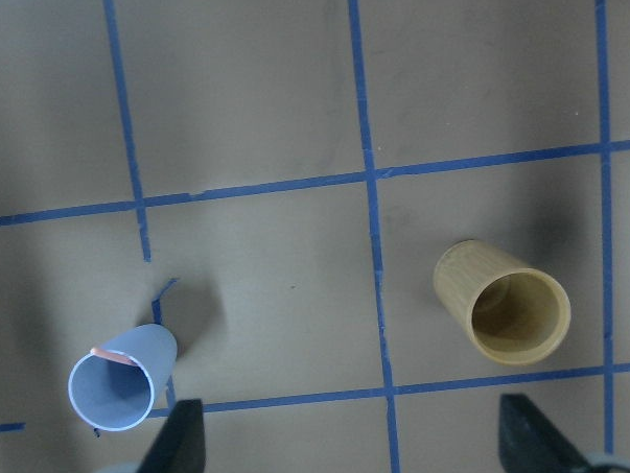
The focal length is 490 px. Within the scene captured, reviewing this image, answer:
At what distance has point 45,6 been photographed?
48.6 centimetres

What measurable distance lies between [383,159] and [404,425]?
298 mm

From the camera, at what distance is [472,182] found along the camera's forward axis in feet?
1.645

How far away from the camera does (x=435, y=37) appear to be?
0.479 meters

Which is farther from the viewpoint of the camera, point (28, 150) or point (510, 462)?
point (28, 150)

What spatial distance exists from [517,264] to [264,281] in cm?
25.6

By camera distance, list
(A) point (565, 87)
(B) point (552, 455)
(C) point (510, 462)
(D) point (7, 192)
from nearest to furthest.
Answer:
(B) point (552, 455), (C) point (510, 462), (A) point (565, 87), (D) point (7, 192)

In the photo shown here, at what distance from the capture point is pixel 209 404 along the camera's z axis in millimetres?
554

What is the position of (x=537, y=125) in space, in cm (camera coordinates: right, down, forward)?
(22.4, -11.2, 49.0)

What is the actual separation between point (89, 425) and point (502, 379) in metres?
0.473

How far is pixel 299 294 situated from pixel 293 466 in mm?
205

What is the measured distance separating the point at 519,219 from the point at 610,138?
0.120 metres

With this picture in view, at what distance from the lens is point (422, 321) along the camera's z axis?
20.81 inches

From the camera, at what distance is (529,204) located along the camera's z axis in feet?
1.651

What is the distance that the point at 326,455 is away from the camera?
558mm

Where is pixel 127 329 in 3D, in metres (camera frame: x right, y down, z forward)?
(-0.209, 0.104, 0.543)

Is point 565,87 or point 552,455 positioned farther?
point 565,87

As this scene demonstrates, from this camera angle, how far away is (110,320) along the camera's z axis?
0.542m

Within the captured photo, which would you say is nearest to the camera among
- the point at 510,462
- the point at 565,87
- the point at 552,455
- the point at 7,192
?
the point at 552,455

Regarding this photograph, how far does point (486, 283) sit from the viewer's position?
0.391 meters

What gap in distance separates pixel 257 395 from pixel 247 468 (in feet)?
0.302

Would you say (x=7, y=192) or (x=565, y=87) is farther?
(x=7, y=192)

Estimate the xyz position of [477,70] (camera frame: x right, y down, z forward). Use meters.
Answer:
(0.162, -0.165, 0.483)
